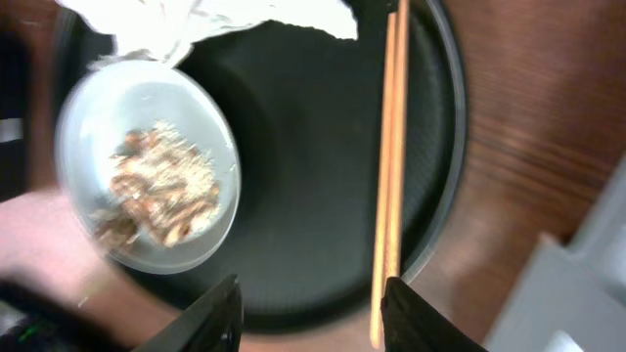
For a straight-on approach to the white napkin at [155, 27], what lateral and vertical repositioning does the gripper need first?
Answer: 4.7in to the left, 2.9in up
gripper pushed 10in where it points... still short of the round black tray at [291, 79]?
Answer: no
Figure out if the end effector must move up or down in its own image frame to point at the round black tray.
Answer: up
Sideways adjustment for the round black tray?
Answer: 0.6in to the left
How far is the white napkin in front of your fingers, counting only the gripper's forward direction?
Answer: 7.6in
